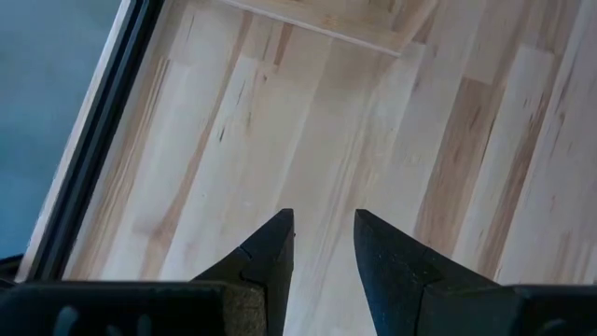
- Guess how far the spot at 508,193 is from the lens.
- 295 millimeters, roughly.
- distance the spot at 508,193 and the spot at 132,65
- 399 millimeters or so.
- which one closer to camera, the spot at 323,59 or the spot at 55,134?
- The spot at 323,59 is closer to the camera.
